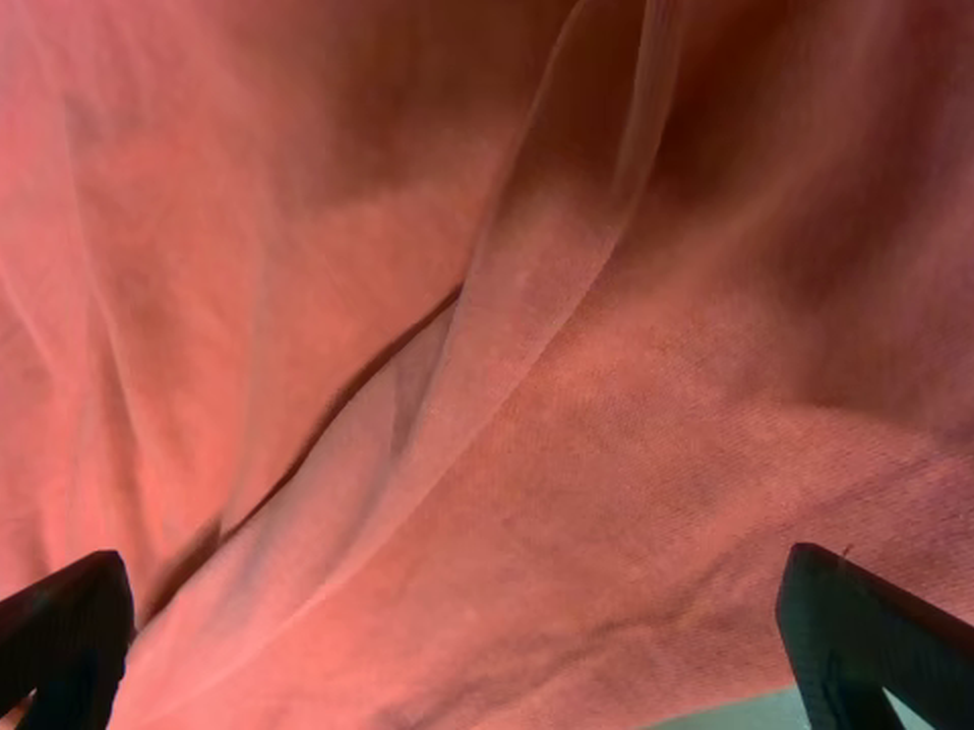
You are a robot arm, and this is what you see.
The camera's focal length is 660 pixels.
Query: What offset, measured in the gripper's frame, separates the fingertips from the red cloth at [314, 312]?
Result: 0.035 meters left, 0.012 meters up and 0.088 meters forward
